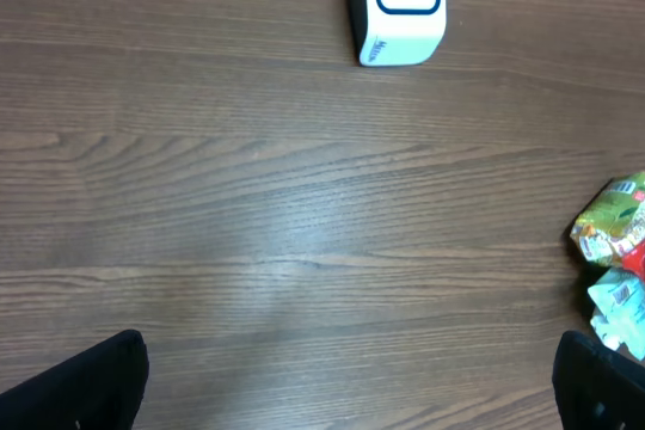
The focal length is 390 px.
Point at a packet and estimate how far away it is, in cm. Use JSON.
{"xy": [614, 225], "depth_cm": 44.5}
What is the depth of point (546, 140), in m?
0.494
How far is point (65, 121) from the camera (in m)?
0.355
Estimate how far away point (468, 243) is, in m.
0.442
